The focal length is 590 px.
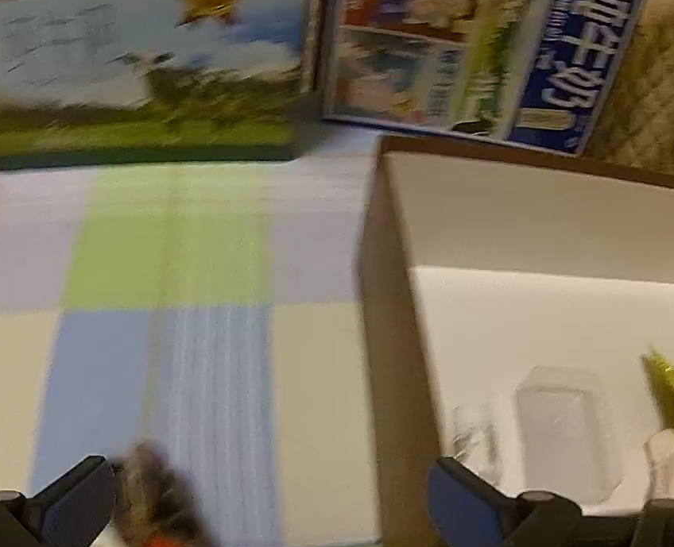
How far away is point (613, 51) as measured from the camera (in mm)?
497

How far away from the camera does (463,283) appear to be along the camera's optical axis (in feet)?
1.469

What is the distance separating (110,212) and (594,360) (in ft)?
1.295

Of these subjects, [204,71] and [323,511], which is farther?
[204,71]

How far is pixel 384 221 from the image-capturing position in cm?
34.4

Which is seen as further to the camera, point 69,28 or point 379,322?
point 69,28

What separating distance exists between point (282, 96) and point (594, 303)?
0.306 metres

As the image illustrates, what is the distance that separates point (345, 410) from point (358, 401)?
0.010 m

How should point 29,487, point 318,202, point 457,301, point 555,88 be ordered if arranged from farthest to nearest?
point 555,88 > point 318,202 > point 457,301 > point 29,487

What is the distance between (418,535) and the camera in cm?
23.6

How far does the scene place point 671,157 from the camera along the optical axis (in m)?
0.678

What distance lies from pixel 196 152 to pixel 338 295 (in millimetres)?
185

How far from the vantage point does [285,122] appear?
1.615 feet

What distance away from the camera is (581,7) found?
1.532ft

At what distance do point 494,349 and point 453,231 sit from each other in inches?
3.53

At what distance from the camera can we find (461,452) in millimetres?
352

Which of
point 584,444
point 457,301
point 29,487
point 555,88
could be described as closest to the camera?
point 29,487

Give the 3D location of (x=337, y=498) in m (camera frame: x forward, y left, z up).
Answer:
(0.321, -0.002, -0.128)

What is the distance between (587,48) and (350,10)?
8.84 inches

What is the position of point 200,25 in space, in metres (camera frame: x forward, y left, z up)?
(0.411, 0.098, 0.188)

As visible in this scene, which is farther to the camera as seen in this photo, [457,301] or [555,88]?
[555,88]

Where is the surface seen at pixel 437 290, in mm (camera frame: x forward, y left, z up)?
(439, -75, -12)

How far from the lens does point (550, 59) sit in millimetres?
511
